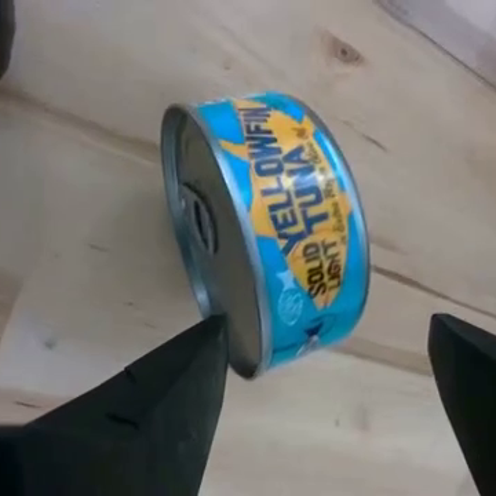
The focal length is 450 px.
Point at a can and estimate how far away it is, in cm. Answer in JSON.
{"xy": [262, 194], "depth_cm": 10.4}
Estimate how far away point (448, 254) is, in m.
0.24
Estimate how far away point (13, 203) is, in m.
0.15
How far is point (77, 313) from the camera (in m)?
0.17
